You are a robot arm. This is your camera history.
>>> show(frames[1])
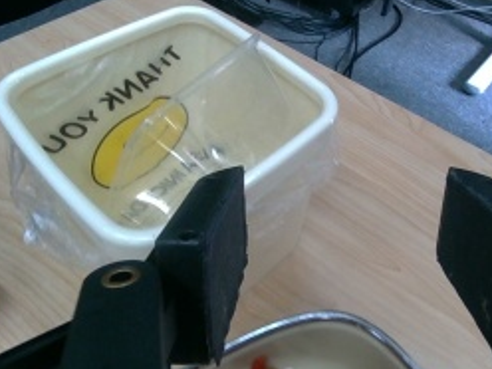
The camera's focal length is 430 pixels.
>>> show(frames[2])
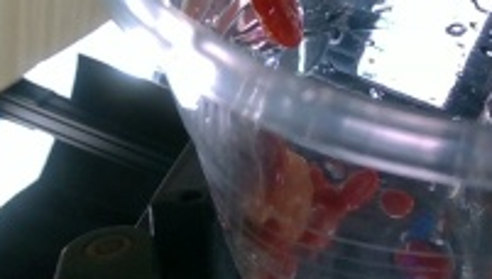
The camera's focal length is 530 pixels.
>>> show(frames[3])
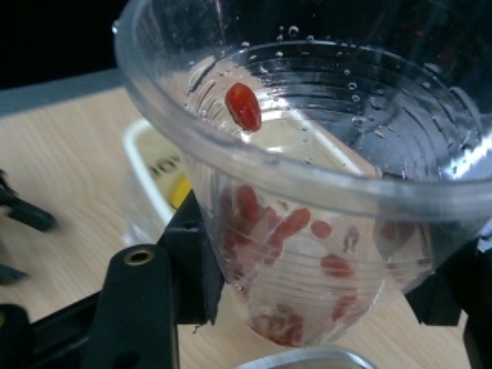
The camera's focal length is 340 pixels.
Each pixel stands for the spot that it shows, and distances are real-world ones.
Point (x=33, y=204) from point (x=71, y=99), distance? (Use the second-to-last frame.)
Somewhere around 30.5cm.
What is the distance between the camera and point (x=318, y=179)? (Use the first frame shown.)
It's about 26.7cm away.
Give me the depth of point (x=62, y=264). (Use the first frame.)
35.6cm.
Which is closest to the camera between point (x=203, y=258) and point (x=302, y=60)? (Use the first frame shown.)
Point (x=203, y=258) is the nearer one.
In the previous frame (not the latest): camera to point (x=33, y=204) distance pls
It's 153.8cm away.
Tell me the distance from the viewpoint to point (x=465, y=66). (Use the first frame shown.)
152.9cm, roughly.
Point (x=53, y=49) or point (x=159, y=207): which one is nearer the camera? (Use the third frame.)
Pretty sure it's point (x=159, y=207).
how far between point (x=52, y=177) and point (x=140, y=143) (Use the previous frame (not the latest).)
approx 28.4cm
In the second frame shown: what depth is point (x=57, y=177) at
Approximately 157.4cm.
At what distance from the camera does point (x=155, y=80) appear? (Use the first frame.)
34.5cm.
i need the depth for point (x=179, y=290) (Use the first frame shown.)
Approximately 7.4cm.
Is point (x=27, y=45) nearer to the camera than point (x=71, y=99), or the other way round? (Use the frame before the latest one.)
Point (x=27, y=45).
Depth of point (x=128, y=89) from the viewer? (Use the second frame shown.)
Somewhere near 156.3cm.
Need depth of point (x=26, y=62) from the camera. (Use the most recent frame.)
119.5cm or so.
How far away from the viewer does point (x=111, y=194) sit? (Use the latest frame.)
Maybe 41.3cm.
